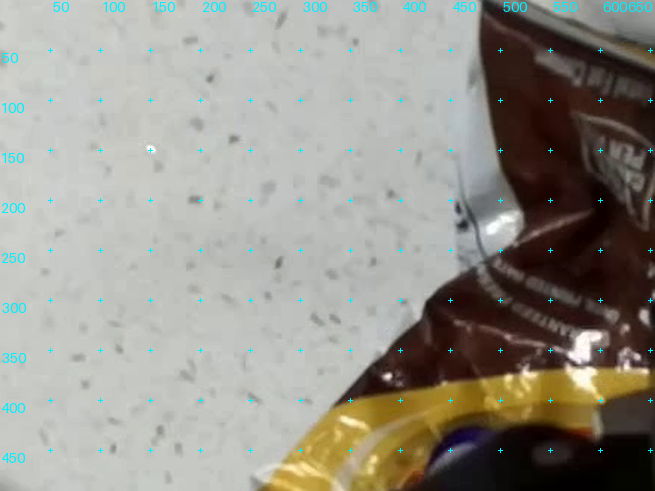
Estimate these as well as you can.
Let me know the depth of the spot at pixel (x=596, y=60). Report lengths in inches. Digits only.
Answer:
6.4
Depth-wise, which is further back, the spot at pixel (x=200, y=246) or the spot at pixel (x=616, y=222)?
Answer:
spot at pixel (x=200, y=246)
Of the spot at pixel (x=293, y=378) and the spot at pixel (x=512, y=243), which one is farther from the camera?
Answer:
spot at pixel (x=293, y=378)
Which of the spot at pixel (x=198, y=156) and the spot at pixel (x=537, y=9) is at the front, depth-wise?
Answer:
spot at pixel (x=537, y=9)
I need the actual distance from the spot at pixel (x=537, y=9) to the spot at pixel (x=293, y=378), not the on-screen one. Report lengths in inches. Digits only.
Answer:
3.7
